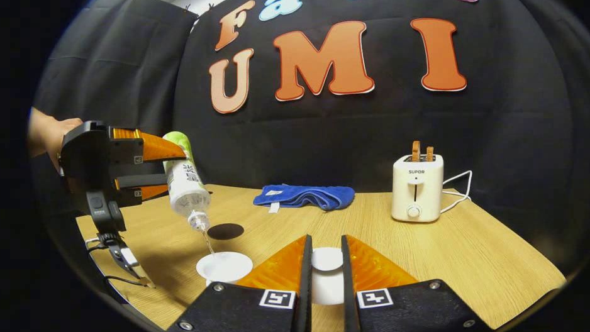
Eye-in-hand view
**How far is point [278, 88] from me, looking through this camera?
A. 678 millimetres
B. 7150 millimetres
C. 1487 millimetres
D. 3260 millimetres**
A. 678 millimetres

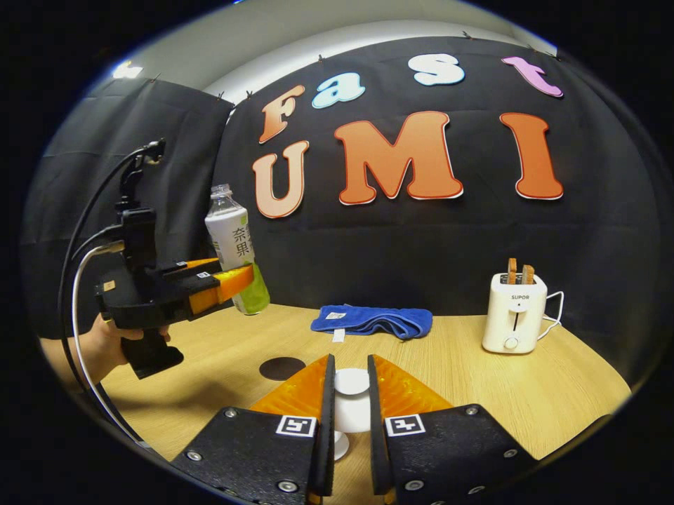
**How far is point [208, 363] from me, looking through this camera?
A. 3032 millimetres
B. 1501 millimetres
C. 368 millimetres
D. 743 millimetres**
C. 368 millimetres

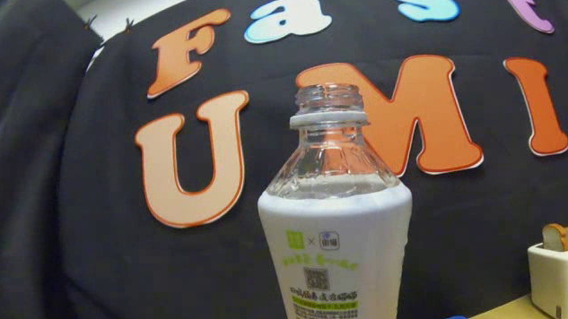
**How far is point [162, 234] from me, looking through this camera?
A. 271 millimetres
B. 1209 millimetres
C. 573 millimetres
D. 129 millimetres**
C. 573 millimetres

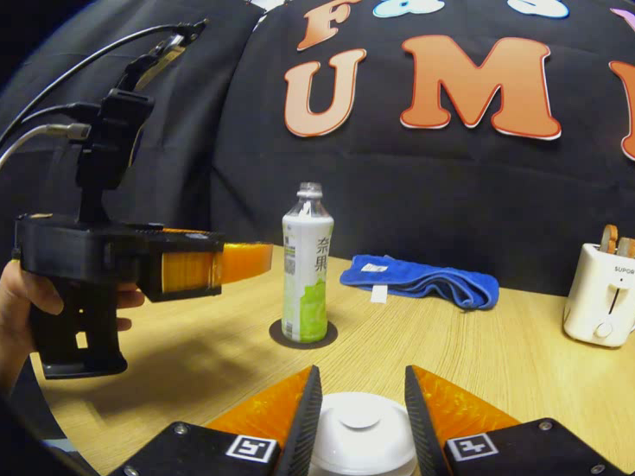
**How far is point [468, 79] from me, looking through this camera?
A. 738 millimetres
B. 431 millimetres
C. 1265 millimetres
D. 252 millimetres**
B. 431 millimetres

